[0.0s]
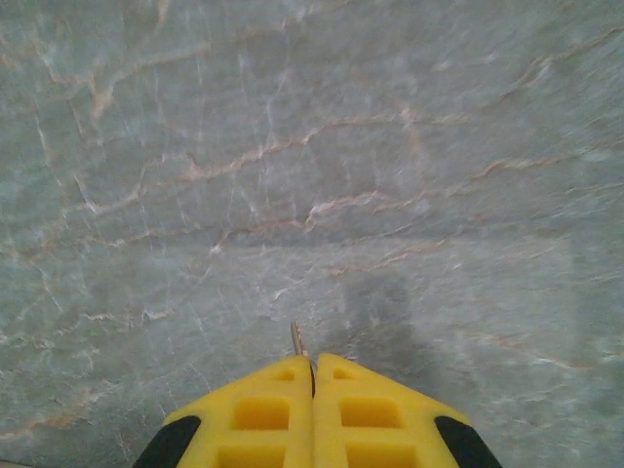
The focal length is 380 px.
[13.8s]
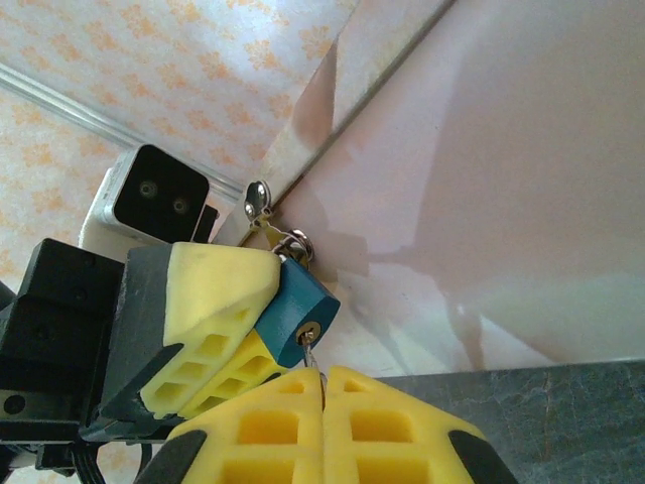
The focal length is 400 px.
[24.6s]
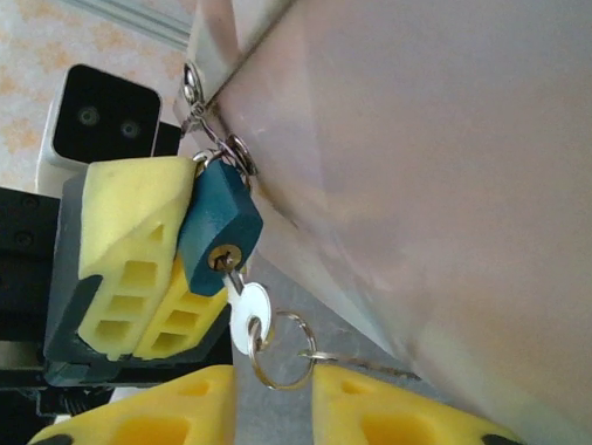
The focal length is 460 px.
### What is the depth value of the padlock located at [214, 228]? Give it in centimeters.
The camera is 10.4 cm from the padlock located at [214, 228].

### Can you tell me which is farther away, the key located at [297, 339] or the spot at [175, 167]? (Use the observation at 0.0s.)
The spot at [175, 167], I'd say.

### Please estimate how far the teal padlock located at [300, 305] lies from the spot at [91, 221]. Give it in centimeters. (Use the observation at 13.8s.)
I get 12.8 cm.

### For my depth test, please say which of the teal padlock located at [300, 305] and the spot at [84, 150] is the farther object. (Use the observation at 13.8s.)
The spot at [84, 150] sits farther back.

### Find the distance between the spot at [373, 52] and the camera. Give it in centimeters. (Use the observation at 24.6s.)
Maybe 6.0 cm.

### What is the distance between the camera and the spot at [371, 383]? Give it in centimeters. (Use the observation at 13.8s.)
It's 8.1 cm away.

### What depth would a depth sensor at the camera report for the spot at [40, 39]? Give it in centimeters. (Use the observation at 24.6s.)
Somewhere near 71.1 cm.

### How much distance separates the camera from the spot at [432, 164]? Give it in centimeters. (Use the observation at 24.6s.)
The spot at [432, 164] sits about 6.0 cm away.

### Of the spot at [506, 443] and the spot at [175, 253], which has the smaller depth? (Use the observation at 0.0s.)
It's the spot at [506, 443].

